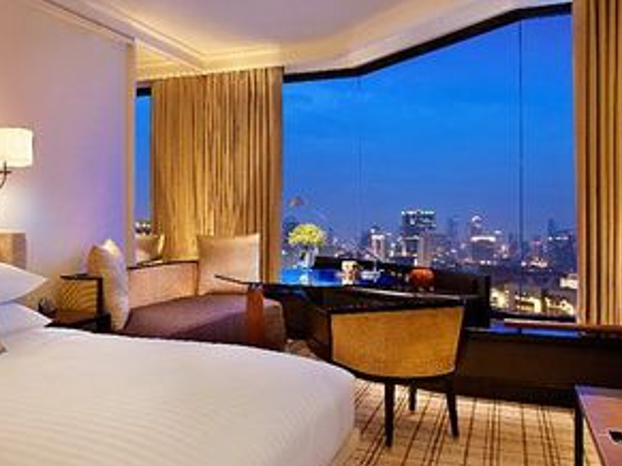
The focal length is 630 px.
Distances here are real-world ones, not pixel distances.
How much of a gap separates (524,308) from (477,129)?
151 centimetres

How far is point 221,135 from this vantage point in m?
6.33

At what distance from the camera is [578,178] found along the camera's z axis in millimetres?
4667

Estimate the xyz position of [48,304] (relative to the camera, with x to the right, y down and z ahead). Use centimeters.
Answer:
(-179, 48, 406)

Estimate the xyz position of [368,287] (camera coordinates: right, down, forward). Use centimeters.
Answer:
(40, 41, 515)

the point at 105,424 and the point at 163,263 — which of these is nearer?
the point at 105,424

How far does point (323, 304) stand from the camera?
192 inches

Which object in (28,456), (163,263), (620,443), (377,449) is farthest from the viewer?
(163,263)

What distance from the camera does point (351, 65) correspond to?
6.36m

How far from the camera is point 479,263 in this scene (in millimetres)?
5545

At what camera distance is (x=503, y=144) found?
5.45 meters

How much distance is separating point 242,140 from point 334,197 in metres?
1.09

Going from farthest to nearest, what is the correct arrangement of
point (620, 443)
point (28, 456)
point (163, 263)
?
point (163, 263), point (620, 443), point (28, 456)

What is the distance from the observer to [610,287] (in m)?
4.60

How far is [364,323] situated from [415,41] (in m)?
3.33

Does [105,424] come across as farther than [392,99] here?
No

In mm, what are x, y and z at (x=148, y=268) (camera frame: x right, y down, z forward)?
(-1343, 282, 5014)

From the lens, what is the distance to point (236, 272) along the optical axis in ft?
18.9

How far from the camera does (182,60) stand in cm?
592

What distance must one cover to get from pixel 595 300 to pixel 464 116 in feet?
6.23

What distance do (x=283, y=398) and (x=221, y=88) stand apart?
15.4 ft

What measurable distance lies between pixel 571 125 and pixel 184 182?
351cm

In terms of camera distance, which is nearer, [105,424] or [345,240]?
[105,424]
